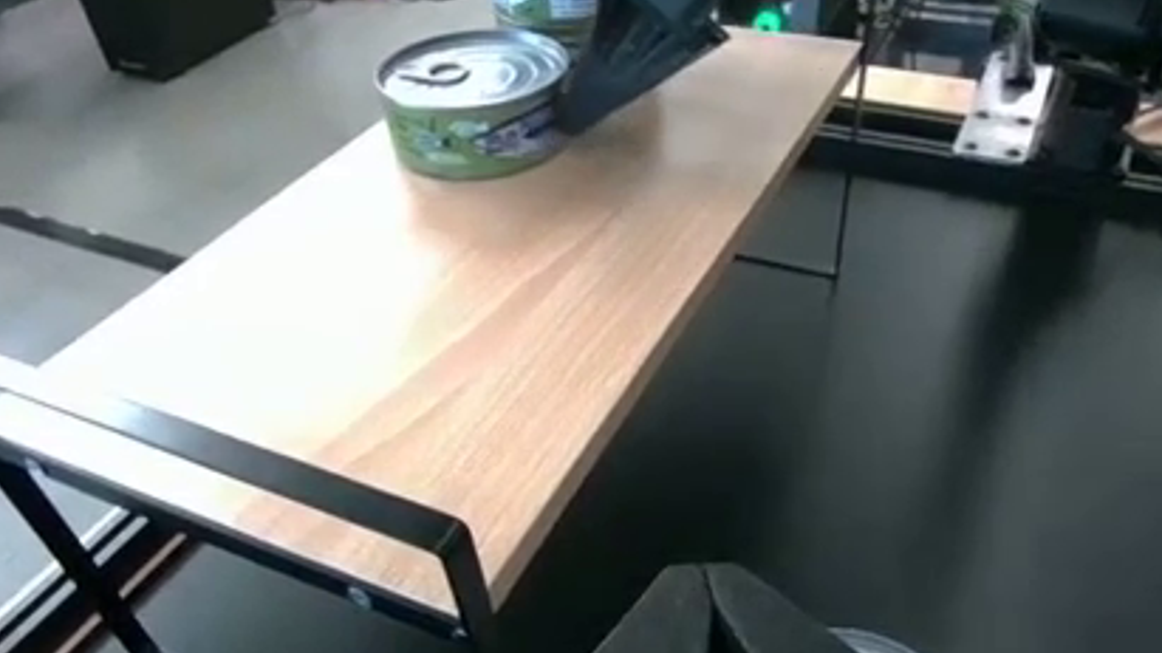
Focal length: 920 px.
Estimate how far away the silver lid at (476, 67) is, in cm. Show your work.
Real span ≈ 8.6 cm
Edge pixels: (376, 79), (568, 57)
Span in the image = √((568 − 376)² + (79 − 57)²) = 193 px
Depth = focal length × real span ÷ span in the image = 920 × 8.6 ÷ 193 = 41.0 cm
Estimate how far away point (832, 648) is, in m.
0.081
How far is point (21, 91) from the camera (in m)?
2.981
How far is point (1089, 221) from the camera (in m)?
0.607
